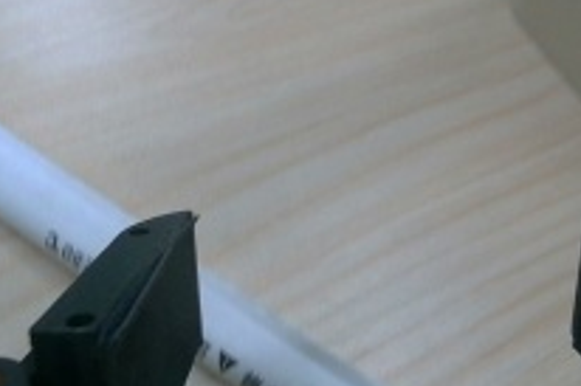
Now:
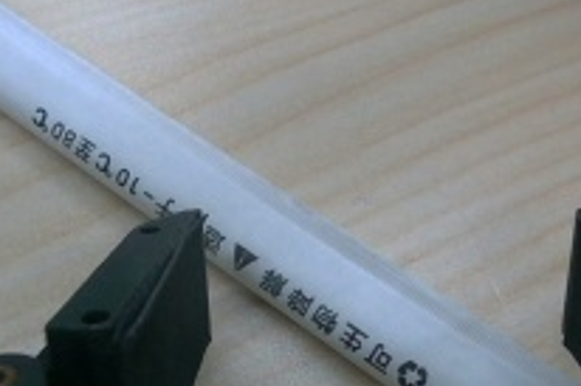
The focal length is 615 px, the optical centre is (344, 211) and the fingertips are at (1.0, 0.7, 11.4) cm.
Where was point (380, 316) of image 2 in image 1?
out of view
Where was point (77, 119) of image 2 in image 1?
[82, 241]
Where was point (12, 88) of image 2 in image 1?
[24, 210]
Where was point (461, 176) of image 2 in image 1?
[407, 275]
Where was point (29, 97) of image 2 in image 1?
[39, 218]
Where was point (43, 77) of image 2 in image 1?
[51, 199]
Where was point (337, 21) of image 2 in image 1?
[301, 135]
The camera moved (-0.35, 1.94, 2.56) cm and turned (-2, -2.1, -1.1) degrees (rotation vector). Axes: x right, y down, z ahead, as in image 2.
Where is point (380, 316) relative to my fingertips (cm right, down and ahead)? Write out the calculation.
In image 1: out of view, so can't triangulate
Estimated depth ≈ 10.8 cm
Right of the camera = (x - centre x) · depth / focal length = (380 - 344) · 10.8 / 615 = 0.6 cm
Down from the camera = (y - centre y) · depth / focal length = (316 - 211) · 10.8 / 615 = 1.8 cm
Offset = (right, down, depth) - fingertips = (0.6, 1.8, 10.8) - (1.0, 0.7, 11.4) = (-0.4, 1.1, -0.6) cm
Is that point where the fingertips would close? yes
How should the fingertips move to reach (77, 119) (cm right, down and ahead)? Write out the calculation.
In image 1: (82, 241)
Lens distortion: small
Without the rotation = (82, 241) rotated by (2, 2.1, 1.1) degrees = (108, 214)
Shift in y = 214 - 119 = 95 px
Pixels from centre = 214 - 211 = 3 px
Depth = (focal length · move down - pixels from centre · move ahead) / shift = (615 · 1.94 - 3 · 2.56) / 95 = (1193.1 - 7.68) / 95 = 1185.42 / 95 = 12.5 cm
Right of the camera = (x - centre x) · depth / focal length = (77 - 344) · 12.5 / 615 = -5.4 cm
Down from the camera = (y - centre y) · depth / focal length = (119 - 211) · 12.5 / 615 = -1.9 cm
Offset = (right, down, depth) - fingertips = (-5.4, -1.9, 12.5) - (1.0, 0.7, 11.4) = (-6.4, -2.6, 1.1) cm
Is that point where the fingertips would close? no
